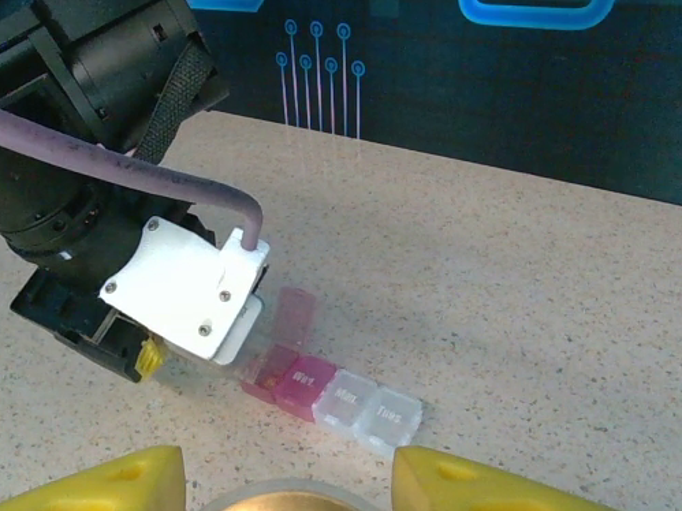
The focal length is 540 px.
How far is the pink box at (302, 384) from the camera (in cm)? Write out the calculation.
Physical size ≈ 3.9 cm
Opposite edges: (290, 413), (315, 358)
Apparent size = sqrt((315 - 290)^2 + (413 - 358)^2) = 60 px
Depth = focal length * physical size / apparent size = 540 * 3.9 / 60 = 35.1 cm
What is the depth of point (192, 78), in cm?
21.8
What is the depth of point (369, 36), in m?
0.578
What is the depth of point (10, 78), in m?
0.200
